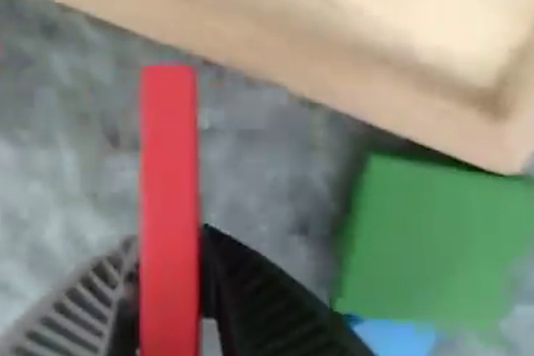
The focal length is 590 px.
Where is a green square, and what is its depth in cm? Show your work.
Pixel: (437, 237)
Opposite edges: (344, 232), (518, 259)
Span in the image = √((518 − 344)² + (259 − 232)²) = 176 px
Actual span ≈ 3.8 cm
Depth = focal length × actual span / span in the image = 590 × 3.8 / 176 = 12.7 cm
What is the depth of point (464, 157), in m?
0.12
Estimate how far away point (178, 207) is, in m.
0.09
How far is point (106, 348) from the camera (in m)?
0.09
